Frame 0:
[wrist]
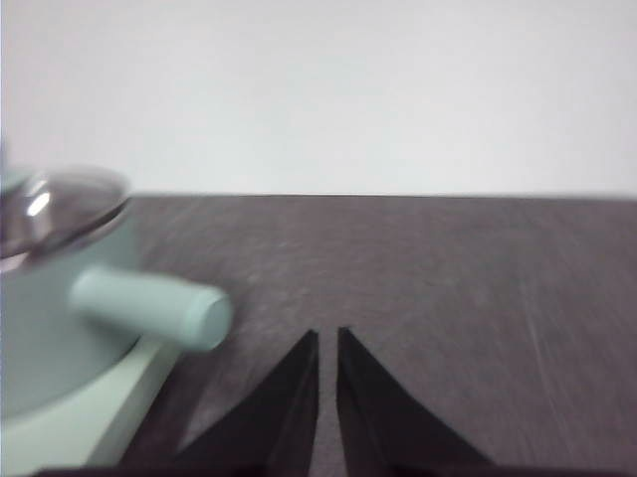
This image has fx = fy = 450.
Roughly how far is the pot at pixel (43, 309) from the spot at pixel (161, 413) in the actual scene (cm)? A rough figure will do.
12
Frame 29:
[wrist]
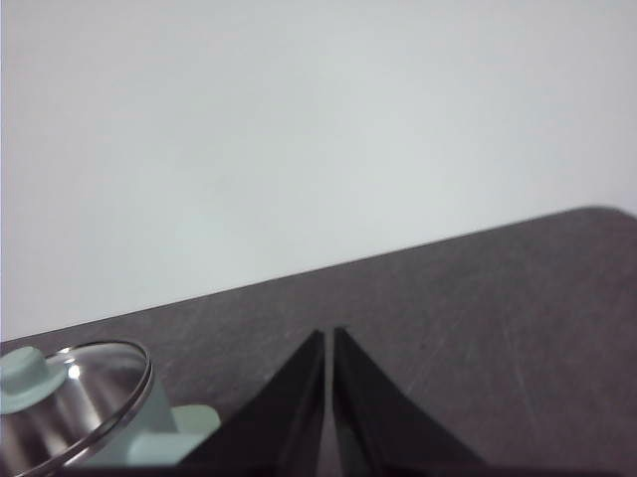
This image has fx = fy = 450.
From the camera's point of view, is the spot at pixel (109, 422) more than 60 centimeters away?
no
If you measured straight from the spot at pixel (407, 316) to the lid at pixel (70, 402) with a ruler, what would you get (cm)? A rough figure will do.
39
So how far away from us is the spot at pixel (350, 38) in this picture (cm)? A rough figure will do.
68
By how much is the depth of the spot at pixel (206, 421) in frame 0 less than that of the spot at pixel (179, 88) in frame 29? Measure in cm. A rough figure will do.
39
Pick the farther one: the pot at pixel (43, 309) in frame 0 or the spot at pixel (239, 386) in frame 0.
spot at pixel (239, 386) in frame 0
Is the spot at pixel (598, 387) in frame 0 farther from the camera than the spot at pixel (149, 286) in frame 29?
no
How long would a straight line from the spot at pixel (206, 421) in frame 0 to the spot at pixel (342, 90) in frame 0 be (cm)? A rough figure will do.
52
